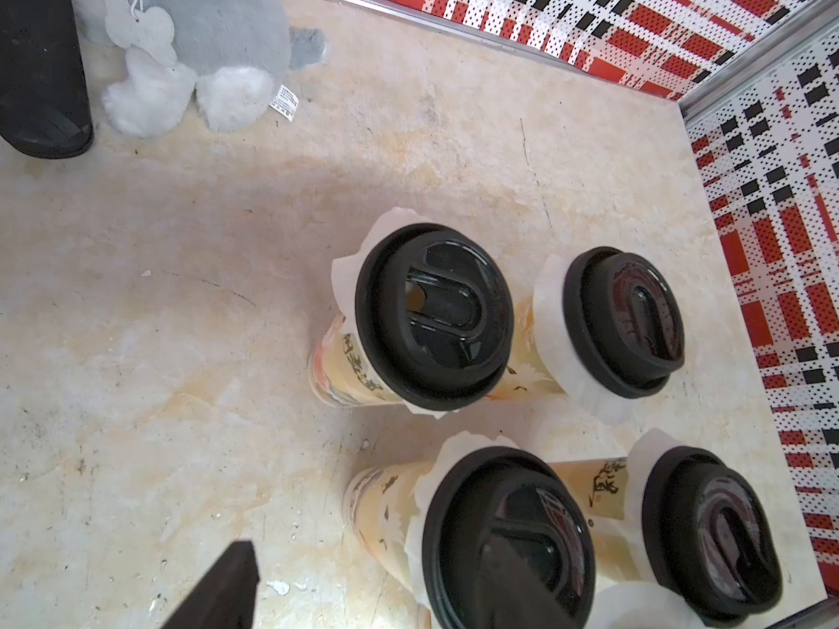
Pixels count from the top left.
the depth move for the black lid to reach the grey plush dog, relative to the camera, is farther
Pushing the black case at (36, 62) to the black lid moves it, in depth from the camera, closer
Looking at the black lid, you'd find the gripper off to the left in this shot.
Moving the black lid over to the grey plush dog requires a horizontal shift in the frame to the left.
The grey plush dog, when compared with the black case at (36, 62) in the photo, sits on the right.
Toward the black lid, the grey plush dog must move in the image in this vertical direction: down.
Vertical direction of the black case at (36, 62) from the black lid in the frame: up
